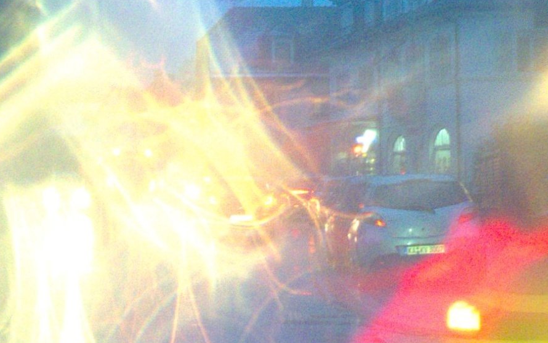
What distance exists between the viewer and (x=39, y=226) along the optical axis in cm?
4563

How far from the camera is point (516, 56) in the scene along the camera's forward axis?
7583 cm

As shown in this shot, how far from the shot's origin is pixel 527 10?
75.7 meters

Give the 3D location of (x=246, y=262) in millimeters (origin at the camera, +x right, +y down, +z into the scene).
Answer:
(-638, 2119, 49228)

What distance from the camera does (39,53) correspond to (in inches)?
2513

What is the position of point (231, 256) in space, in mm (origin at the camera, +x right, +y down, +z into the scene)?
(-980, 1965, 49224)

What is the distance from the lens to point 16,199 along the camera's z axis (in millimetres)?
45705

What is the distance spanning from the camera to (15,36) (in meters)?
63.9

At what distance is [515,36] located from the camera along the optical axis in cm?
7584

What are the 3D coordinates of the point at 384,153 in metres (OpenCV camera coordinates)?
(1.42, -0.23, 26.97)

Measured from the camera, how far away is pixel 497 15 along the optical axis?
2985 inches

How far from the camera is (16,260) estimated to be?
4552 cm
